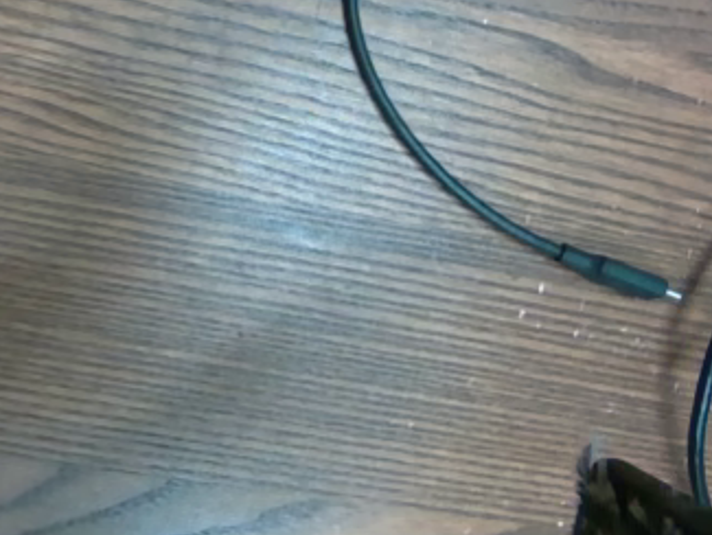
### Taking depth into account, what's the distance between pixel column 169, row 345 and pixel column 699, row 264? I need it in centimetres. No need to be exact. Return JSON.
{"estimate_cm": 18}

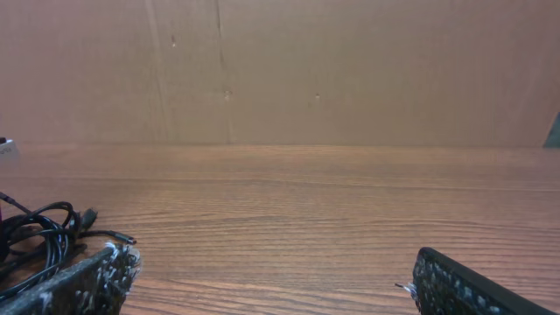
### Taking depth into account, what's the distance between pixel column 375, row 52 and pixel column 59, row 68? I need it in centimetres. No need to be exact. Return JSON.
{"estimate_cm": 67}

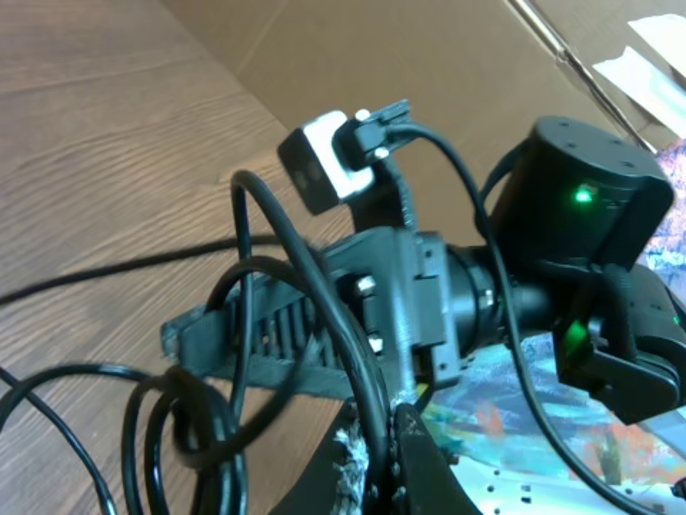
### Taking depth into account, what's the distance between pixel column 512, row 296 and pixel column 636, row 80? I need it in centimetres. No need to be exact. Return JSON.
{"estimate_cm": 63}

